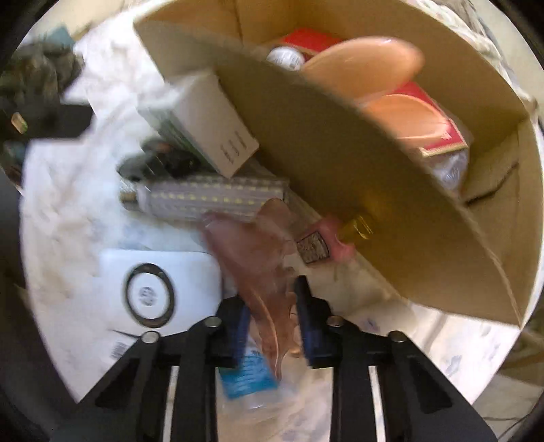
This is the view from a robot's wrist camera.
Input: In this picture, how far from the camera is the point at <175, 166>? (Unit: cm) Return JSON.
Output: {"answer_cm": 10.2}
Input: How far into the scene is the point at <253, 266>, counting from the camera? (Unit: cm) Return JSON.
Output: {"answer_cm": 10.1}
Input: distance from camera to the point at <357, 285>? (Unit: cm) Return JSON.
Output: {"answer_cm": 11.4}
